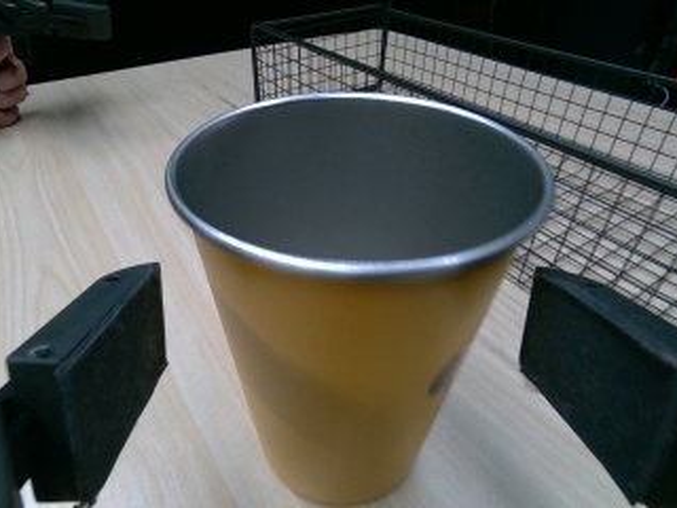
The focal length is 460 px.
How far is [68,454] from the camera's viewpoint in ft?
0.200

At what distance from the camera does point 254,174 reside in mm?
137

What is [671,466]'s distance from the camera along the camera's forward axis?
0.069 meters

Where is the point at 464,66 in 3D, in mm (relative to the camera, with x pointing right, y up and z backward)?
(150, 225, -566)

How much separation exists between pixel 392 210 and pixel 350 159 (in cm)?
2.1

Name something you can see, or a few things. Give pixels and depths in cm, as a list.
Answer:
- cup (358, 263): 7.5 cm

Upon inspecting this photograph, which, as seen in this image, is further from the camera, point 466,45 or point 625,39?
point 466,45

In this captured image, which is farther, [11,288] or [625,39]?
[625,39]

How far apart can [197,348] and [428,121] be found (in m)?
0.137

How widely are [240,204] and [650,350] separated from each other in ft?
0.339

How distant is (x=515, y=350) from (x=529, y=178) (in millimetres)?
124

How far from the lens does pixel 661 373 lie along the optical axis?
6.8 centimetres

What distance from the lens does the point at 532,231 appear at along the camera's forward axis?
8.6cm

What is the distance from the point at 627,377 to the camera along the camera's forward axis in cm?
7.4

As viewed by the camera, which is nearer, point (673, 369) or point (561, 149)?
point (673, 369)

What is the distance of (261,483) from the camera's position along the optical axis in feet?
0.513

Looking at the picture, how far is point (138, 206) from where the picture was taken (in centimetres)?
29.2

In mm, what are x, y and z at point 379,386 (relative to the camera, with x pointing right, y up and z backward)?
(9, -29, -101)
